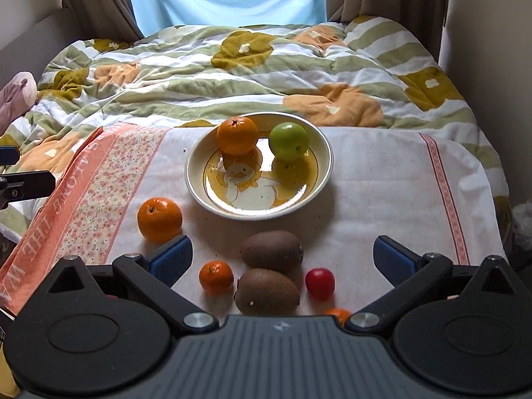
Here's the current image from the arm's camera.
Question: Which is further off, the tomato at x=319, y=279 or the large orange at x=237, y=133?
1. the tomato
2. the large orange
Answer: 2. the large orange

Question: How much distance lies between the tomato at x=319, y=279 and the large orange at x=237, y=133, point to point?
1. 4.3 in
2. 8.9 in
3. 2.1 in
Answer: 2. 8.9 in

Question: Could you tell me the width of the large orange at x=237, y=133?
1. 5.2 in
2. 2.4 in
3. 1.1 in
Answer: 2. 2.4 in

